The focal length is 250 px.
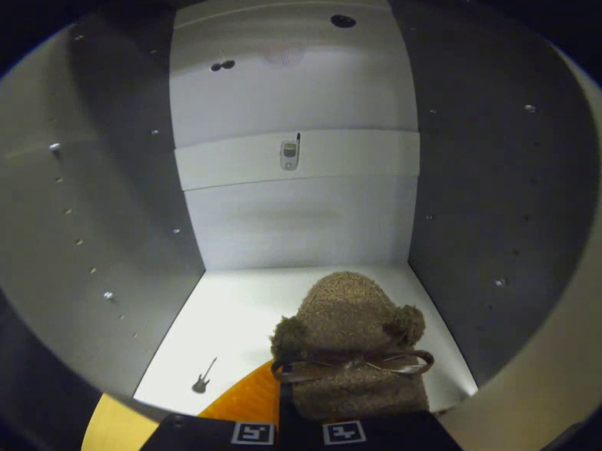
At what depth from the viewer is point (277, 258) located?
405mm

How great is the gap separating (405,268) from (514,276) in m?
0.235

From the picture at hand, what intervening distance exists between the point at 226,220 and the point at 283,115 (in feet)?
0.647

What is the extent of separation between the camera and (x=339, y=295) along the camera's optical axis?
0.144 m

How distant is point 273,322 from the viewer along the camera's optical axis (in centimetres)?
28.2

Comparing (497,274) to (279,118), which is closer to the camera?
(497,274)

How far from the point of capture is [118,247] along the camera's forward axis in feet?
0.672

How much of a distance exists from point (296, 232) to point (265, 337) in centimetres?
18.7

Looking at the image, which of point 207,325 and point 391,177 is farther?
point 391,177

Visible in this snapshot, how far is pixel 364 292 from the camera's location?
5.68 inches

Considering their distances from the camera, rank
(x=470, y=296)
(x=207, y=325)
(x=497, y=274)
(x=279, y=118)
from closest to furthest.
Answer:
1. (x=497, y=274)
2. (x=470, y=296)
3. (x=207, y=325)
4. (x=279, y=118)

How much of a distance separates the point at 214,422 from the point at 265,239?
0.339 metres

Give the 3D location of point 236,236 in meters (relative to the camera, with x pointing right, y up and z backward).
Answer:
(-0.102, -0.018, -0.391)

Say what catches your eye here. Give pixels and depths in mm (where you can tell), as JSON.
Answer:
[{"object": "fuzzy brown shoe", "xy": [350, 345], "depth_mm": 110}, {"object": "open shoe cabinet", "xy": [33, 222]}, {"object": "cabinet floor", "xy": [233, 314], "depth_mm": 300}]

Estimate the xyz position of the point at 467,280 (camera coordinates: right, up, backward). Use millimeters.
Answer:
(175, -60, -217)

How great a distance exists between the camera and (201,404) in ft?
0.527

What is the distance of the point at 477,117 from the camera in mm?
176

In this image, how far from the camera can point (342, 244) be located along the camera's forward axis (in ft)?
1.279
